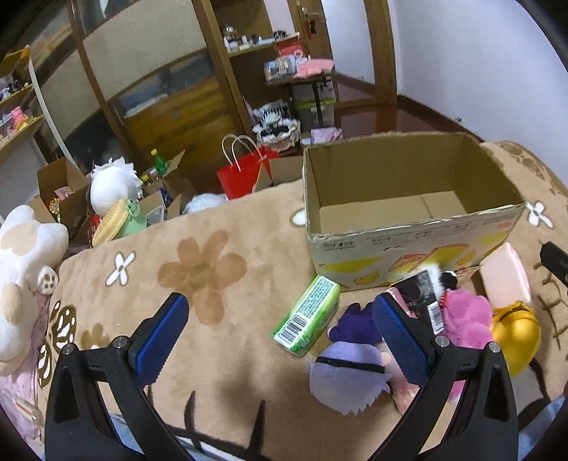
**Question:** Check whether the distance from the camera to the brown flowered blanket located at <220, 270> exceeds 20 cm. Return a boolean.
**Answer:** True

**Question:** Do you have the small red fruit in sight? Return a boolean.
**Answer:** False

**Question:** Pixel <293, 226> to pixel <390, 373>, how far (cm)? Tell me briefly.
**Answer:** 23.2 cm or so.

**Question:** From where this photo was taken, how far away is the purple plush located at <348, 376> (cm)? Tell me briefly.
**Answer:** Roughly 14.1 cm.

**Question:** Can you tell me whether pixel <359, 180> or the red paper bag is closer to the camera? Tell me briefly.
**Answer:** That's pixel <359, 180>.

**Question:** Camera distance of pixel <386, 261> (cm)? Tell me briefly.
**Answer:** It's roughly 18.5 cm from the lens.

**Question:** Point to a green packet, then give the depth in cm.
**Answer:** <307, 316>, 18.0 cm

